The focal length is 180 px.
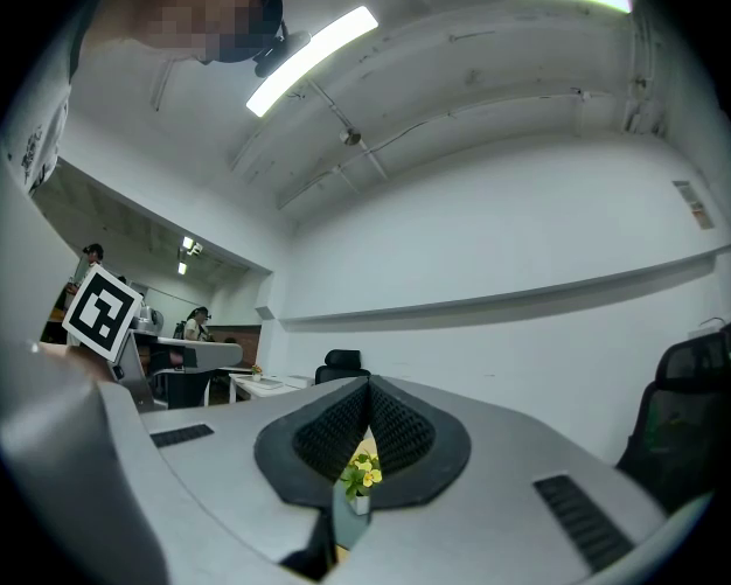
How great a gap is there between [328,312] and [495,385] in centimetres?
152.6

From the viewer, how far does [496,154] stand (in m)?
1.248

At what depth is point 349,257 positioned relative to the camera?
6.039 feet

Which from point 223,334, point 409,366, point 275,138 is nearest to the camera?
point 409,366

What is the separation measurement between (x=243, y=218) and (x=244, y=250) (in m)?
0.477

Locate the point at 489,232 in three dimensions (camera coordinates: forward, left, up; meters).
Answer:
(1.127, -0.931, 0.445)

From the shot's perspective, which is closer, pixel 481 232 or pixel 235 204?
pixel 481 232

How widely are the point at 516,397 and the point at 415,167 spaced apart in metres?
2.388

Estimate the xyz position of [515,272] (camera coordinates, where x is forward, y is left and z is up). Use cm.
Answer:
(95.5, -98.7, 12.8)

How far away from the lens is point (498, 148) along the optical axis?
4.117 feet

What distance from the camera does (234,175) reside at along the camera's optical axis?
1.960 meters

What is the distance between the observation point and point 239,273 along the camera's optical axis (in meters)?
4.150

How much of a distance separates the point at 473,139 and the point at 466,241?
1328mm

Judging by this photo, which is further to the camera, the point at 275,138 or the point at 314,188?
the point at 314,188

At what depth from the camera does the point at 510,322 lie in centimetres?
100.3

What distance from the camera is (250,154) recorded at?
169.4cm

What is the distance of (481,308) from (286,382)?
73.12 inches

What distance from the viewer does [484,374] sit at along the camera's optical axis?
39.29 inches

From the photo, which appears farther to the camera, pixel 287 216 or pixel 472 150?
pixel 287 216

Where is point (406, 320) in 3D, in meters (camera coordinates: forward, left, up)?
(1.435, -0.343, -0.233)

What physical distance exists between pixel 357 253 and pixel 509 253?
133.6cm

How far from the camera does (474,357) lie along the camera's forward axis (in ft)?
3.498

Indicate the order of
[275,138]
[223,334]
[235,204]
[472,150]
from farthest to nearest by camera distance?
[223,334] → [235,204] → [275,138] → [472,150]
